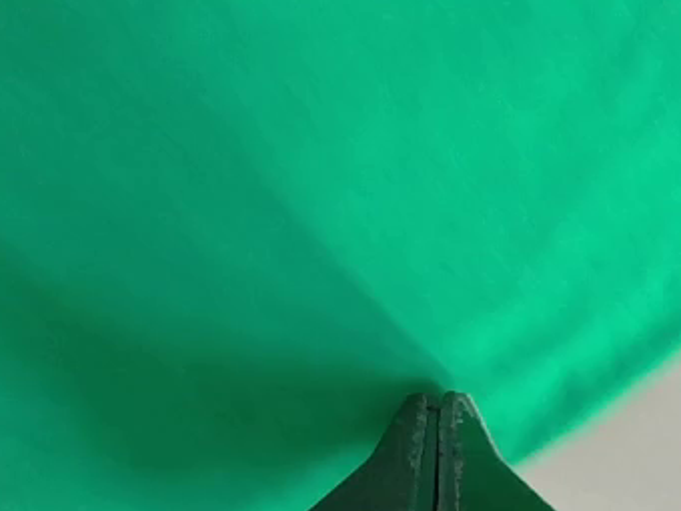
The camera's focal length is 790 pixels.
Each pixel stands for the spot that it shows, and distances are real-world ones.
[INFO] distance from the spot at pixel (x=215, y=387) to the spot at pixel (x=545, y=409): 70 mm
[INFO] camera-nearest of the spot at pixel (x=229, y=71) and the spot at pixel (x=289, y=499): The spot at pixel (x=229, y=71)
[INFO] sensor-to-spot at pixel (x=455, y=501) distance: 90 mm
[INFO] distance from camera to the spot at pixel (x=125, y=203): 116 mm
